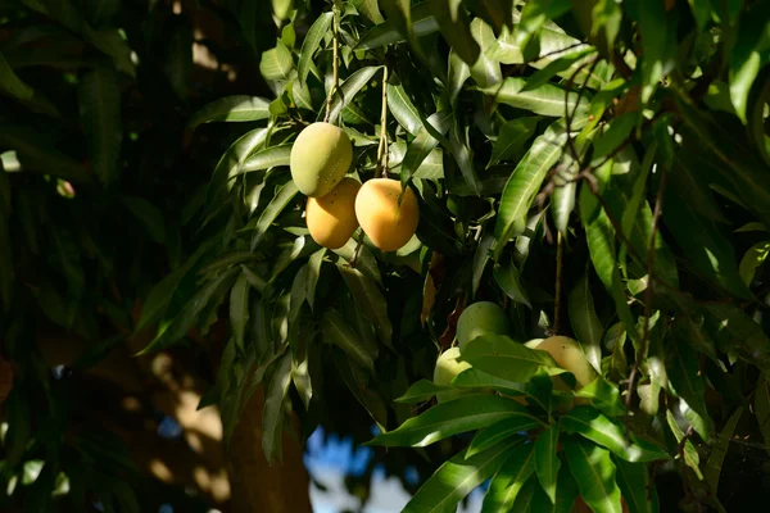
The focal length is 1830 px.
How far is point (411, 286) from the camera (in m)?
2.72
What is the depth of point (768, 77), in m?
1.89
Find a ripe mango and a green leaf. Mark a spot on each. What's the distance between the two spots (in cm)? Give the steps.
Ripe mango: pixel (320, 159), depth: about 231.4 cm
Green leaf: pixel (451, 420), depth: about 213.2 cm
Offset across the image: about 35.2 cm
Depth offset = 231.4 - 213.2 = 18.2 cm
Distance = sqrt(offset across the image^2 + depth offset^2) = sqrt(35.2^2 + 18.2^2) = 39.6 cm
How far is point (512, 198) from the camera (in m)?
2.14
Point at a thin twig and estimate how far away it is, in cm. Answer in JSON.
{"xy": [383, 128], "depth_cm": 235.6}
